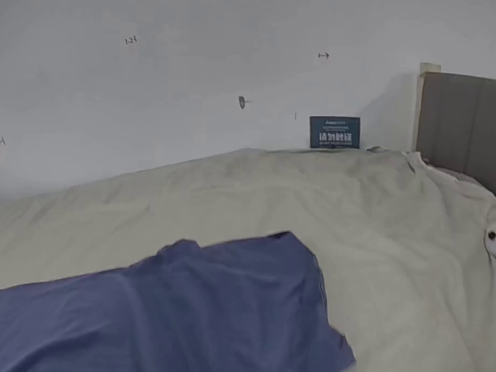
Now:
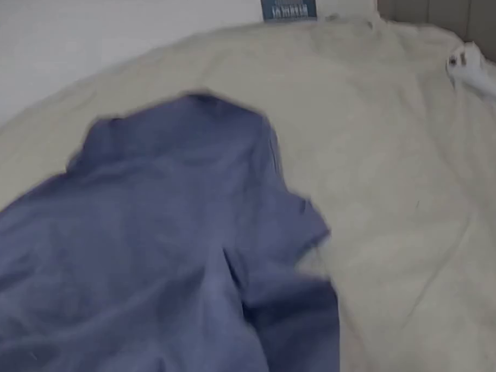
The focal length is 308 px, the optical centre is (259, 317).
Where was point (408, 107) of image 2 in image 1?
[453, 304]
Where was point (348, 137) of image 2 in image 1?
[398, 348]
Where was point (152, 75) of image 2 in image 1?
[208, 204]
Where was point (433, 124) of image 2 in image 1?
[473, 327]
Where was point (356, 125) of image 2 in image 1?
[406, 331]
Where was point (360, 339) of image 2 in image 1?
out of view
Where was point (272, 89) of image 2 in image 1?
[329, 267]
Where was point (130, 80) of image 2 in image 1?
[184, 202]
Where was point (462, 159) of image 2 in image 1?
out of view
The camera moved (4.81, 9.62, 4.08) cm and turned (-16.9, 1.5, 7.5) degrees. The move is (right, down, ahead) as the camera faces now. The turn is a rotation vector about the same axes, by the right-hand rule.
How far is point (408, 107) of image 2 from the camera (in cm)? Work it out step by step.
In image 1: (453, 304)
Lens distortion: too large to triangulate
Estimated depth ≈ 26.9 cm
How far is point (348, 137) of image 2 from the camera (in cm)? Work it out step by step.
In image 1: (398, 348)
Lens distortion: too large to triangulate
Estimated depth ≈ 25.4 cm
